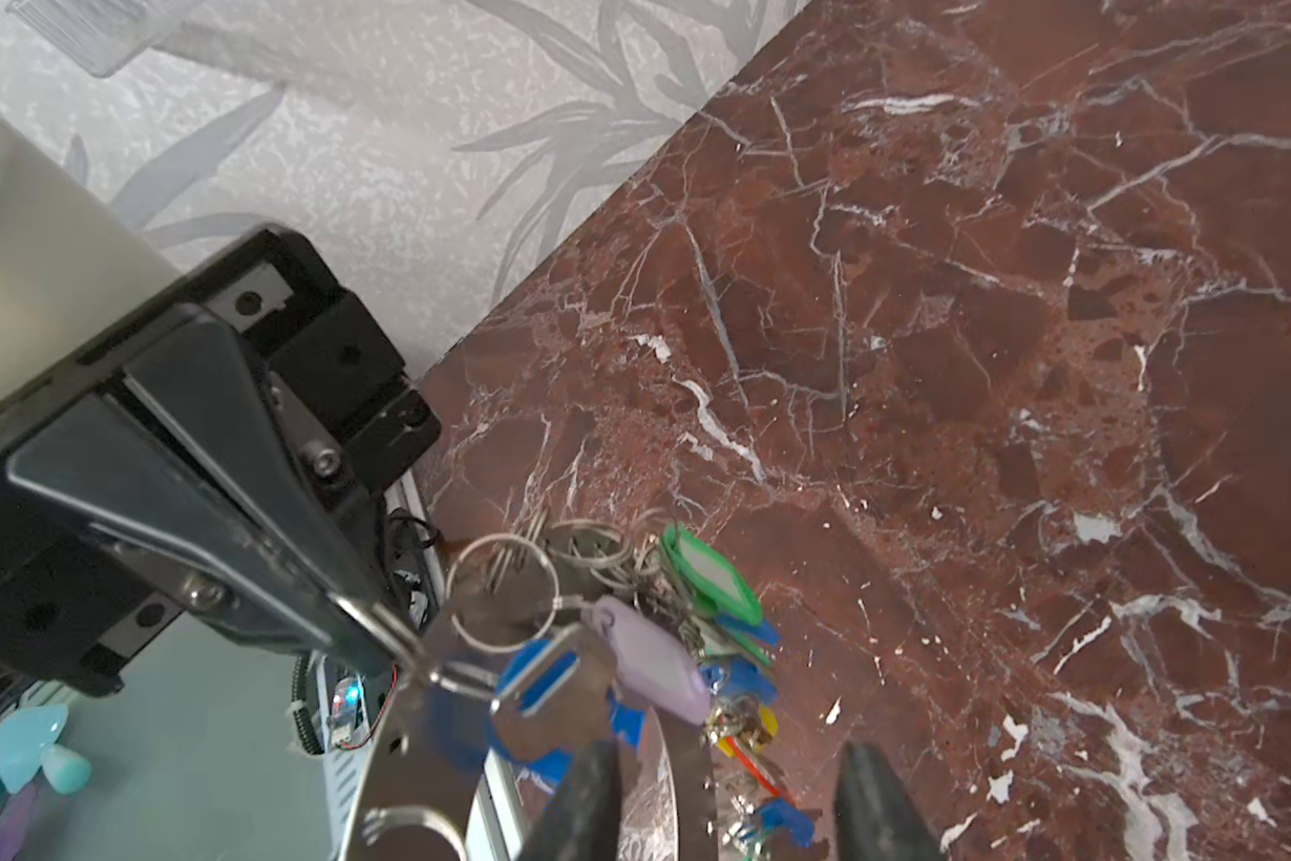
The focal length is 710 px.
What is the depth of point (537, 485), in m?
0.564
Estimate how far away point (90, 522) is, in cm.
13.3
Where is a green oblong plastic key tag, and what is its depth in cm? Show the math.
Pixel: (705, 569)
Opposite edges: (663, 534), (761, 621)
Apparent size = sqrt((761 - 663)^2 + (621 - 534)^2) = 131 px
True size ≈ 3.1 cm
Depth = focal length * true size / apparent size = 710 * 3.1 / 131 = 16.8 cm
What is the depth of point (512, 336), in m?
0.690
